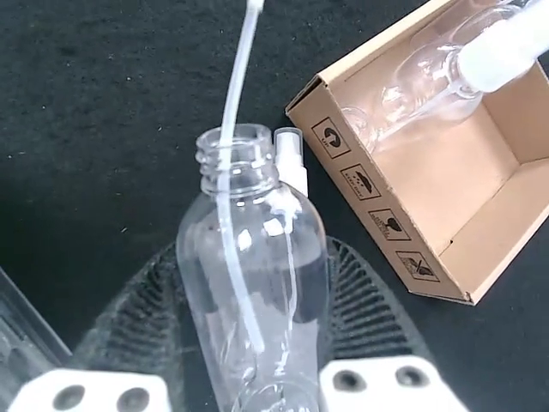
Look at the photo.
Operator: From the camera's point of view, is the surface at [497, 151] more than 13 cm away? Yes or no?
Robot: yes
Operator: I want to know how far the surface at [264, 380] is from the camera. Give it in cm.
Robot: 11.2 cm
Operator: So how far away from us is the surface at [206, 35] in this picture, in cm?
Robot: 24.9 cm
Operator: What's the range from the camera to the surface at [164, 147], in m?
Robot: 0.231 m
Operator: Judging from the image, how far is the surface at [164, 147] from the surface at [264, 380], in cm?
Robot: 15.7 cm
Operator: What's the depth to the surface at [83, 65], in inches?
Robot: 8.7 in
